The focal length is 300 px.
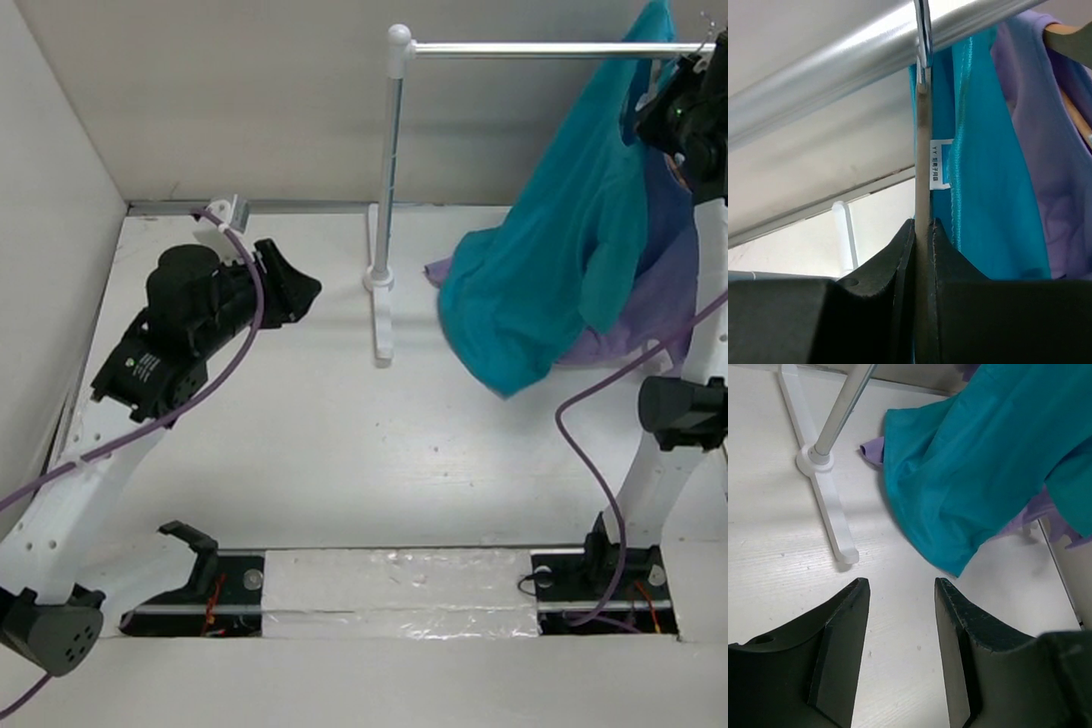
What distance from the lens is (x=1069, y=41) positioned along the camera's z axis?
0.631 feet

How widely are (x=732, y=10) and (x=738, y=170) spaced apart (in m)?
0.348

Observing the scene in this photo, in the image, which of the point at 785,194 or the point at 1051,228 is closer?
the point at 1051,228

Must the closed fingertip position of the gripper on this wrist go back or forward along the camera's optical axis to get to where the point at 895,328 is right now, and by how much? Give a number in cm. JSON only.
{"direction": "back", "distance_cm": 8.9}

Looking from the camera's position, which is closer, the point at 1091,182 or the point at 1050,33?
the point at 1050,33

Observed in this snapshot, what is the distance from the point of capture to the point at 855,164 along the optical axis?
26.13 inches

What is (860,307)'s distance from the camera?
0.044 metres

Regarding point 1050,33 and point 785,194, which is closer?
point 1050,33

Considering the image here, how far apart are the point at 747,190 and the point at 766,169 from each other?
0.101 metres

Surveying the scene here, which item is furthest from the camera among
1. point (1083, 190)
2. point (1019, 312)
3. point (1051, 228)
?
point (1051, 228)

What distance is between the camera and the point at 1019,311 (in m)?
0.030

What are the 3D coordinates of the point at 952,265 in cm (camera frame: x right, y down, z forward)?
(1.2, 2.4, 8.5)

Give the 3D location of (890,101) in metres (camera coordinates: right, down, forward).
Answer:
(-0.031, -0.134, 0.501)

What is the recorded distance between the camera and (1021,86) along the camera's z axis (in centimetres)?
29.4

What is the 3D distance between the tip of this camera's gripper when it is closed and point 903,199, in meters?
0.512

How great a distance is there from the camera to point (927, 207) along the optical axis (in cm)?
13.0

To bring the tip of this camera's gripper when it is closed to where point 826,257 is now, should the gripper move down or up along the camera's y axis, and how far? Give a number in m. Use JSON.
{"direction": "down", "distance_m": 0.152}

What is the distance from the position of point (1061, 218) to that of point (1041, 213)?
3.8 cm

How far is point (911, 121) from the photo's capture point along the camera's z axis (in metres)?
0.561

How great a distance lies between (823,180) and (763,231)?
262 mm

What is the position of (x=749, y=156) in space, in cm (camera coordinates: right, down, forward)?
(-29.4, -4.6, 57.1)

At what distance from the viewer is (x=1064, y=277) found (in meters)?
0.441

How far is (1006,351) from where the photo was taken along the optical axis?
0.092 ft

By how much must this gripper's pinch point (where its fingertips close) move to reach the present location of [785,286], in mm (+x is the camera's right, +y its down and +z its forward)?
(-21, -9, -114)

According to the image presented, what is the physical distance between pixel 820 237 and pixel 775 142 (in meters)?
0.267

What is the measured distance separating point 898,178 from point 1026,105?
1.388 ft

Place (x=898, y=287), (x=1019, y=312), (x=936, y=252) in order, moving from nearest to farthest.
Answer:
1. (x=1019, y=312)
2. (x=898, y=287)
3. (x=936, y=252)
